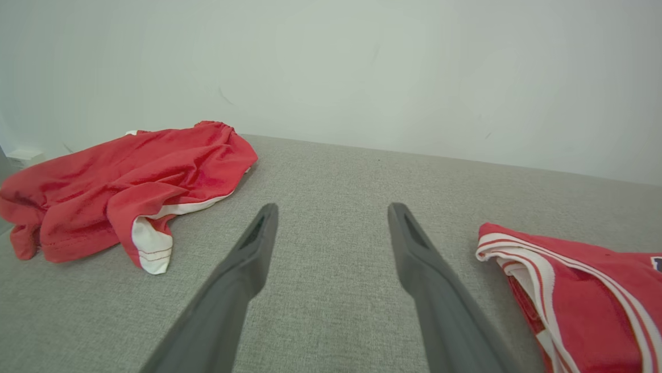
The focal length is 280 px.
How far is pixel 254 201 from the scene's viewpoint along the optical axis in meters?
0.28

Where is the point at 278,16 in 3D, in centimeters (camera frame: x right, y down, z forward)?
(-9.5, -30.4, 49.1)

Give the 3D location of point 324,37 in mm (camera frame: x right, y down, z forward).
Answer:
(-12, -270, 500)

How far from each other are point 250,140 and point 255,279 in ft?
1.22

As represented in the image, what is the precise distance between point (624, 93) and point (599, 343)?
22.79 inches

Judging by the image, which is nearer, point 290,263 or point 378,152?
point 290,263

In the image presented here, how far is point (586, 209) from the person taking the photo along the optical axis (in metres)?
0.31

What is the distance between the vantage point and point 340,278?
0.671ft

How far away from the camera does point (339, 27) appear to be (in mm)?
491

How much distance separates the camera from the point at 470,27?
1.546 feet

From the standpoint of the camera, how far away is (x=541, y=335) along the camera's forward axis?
0.17 m

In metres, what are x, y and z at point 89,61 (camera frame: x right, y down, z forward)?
(-0.503, -0.261, 0.550)

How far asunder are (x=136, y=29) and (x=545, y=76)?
2.540 ft

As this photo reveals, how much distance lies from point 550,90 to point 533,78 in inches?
1.72

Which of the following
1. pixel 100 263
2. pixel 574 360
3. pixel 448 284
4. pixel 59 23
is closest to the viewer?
pixel 448 284

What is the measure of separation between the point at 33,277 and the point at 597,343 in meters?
0.38

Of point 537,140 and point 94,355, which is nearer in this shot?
point 94,355

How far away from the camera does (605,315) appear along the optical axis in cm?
15.9

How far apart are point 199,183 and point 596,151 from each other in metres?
0.72

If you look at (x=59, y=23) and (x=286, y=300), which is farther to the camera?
(x=59, y=23)

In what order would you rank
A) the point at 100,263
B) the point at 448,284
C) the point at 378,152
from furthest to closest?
the point at 378,152
the point at 100,263
the point at 448,284

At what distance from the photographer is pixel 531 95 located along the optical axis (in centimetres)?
51.0

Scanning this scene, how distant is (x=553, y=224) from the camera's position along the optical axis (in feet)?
0.91
